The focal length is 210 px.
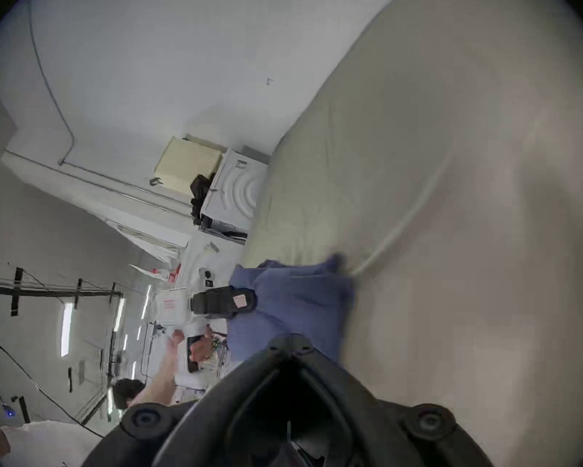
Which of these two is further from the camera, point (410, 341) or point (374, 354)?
point (374, 354)

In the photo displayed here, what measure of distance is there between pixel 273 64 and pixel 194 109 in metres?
0.70

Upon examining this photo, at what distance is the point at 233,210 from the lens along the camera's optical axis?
4.256 feet

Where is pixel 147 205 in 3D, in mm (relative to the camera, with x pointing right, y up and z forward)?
(-1526, 318, 1846)

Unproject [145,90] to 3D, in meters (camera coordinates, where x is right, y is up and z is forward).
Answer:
(-1.047, 1.053, 1.009)

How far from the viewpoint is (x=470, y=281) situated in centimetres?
11.1

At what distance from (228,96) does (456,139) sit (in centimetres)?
134.5

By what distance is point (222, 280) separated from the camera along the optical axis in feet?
3.79

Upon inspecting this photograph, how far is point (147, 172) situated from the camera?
6.252ft

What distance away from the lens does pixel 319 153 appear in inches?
19.81

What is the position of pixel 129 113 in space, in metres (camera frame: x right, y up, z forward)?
(-1.375, 1.045, 1.210)

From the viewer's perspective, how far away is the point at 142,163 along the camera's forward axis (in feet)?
6.18

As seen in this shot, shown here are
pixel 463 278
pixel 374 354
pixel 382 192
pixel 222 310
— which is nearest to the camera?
pixel 463 278

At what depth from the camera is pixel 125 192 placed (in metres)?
1.76

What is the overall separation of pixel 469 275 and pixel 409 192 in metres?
0.11

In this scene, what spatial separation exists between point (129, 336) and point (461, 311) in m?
4.54

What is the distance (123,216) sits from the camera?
1850 mm

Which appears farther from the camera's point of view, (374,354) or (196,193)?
(196,193)

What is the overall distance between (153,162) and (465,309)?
2593mm

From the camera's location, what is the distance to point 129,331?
2787 mm

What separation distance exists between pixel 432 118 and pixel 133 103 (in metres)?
1.92

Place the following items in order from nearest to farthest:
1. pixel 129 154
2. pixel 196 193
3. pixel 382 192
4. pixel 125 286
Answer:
pixel 382 192 → pixel 196 193 → pixel 129 154 → pixel 125 286
